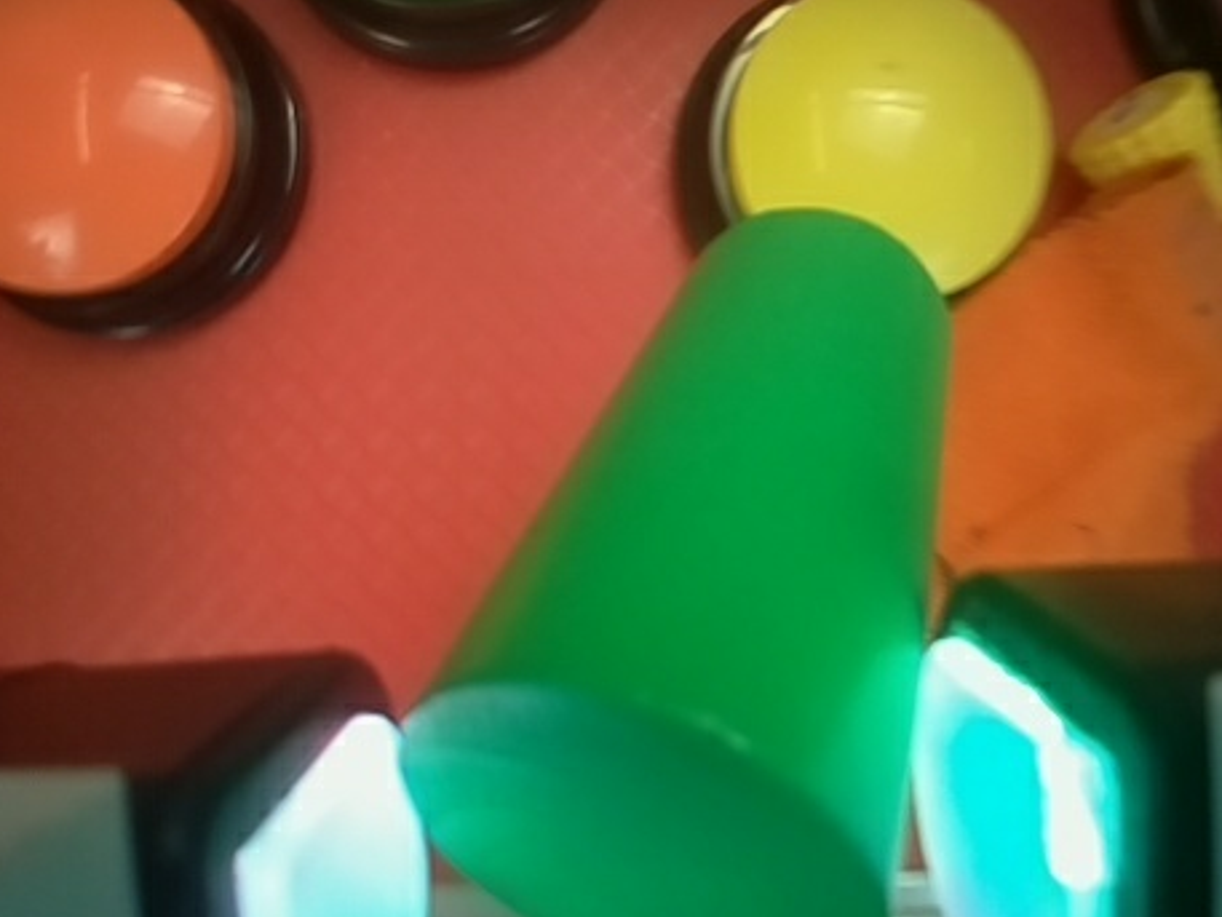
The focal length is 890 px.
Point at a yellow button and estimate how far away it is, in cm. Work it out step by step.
Location: (889, 102)
Endpoints: (740, 59), (1046, 178)
Span in pixels = √((1046 − 740)² + (178 − 59)²) = 328 px
Physical span ≈ 6.9 cm
Distance = focal length × physical span ÷ span in pixels = 890 × 6.9 ÷ 328 = 18.7 cm
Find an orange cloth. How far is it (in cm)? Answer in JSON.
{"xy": [1103, 356], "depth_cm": 20.2}
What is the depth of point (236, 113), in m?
0.177
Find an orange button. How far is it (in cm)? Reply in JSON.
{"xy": [70, 121], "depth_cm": 16.6}
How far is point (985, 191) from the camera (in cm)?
18.2
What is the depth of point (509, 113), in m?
0.208
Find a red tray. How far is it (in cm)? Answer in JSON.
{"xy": [314, 469], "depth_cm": 20.7}
